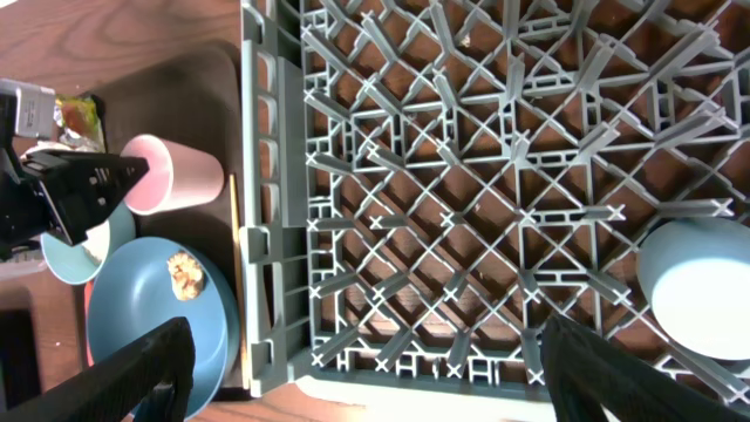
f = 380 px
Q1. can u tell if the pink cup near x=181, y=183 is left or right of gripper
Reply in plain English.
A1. The lateral correction needed for the pink cup near x=181, y=183 is to the left.

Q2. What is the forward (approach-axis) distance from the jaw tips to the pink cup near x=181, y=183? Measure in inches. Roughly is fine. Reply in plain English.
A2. Ignoring sideways offset, the pink cup near x=181, y=183 is ahead of the fingertips along the approach axis by 11 in.

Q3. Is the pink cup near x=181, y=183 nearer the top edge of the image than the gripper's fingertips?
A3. Yes.

